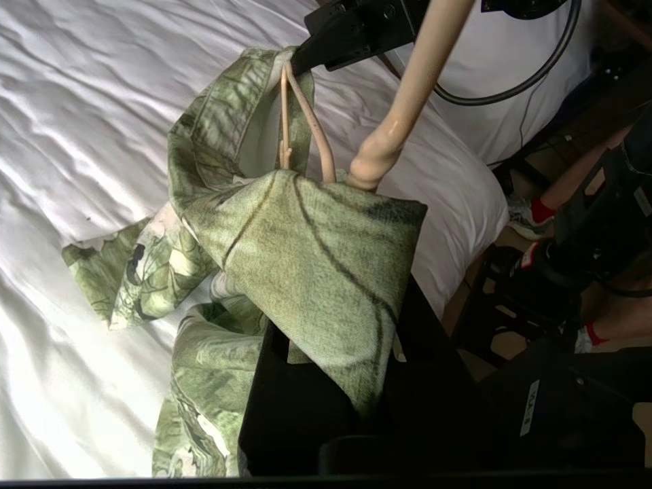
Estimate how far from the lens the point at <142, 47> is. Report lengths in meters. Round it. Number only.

0.55

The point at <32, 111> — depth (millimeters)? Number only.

450

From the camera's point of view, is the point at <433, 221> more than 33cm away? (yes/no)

yes

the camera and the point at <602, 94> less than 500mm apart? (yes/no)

no

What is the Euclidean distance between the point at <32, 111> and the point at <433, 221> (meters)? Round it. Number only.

0.51

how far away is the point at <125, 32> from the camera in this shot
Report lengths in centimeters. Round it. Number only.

55

